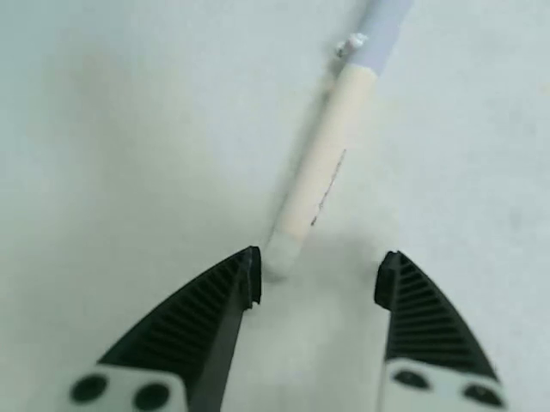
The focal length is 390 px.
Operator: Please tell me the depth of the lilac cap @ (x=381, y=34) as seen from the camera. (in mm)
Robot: Approx. 139 mm
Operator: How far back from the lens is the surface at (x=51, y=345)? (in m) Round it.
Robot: Approx. 0.16 m
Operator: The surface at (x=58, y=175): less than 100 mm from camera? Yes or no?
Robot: No
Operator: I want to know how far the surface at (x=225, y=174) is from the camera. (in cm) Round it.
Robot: Approx. 15 cm
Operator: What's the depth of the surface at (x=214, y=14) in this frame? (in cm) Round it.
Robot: Approx. 15 cm
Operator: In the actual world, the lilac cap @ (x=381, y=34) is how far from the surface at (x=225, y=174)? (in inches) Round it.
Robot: Approx. 3 in
